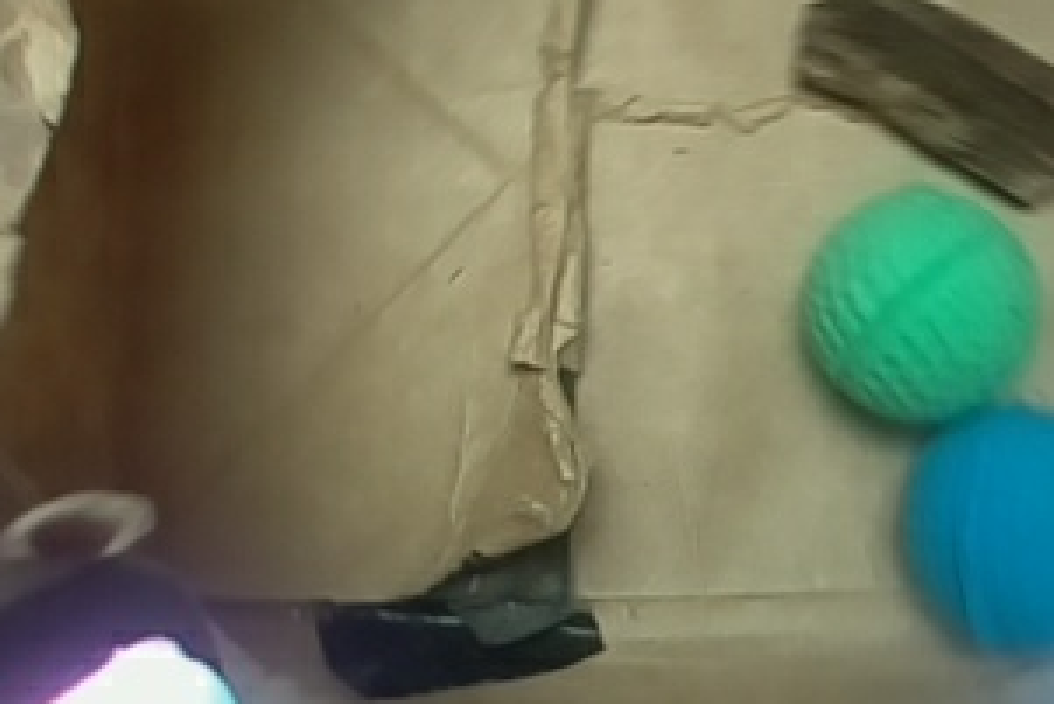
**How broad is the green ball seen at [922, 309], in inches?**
Looks like 1.6 in.

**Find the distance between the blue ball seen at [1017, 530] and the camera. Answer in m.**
That's 0.185 m.

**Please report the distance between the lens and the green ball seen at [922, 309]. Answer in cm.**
I'd say 18.6 cm.

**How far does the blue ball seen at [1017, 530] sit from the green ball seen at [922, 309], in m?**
About 0.039 m, straight-line.

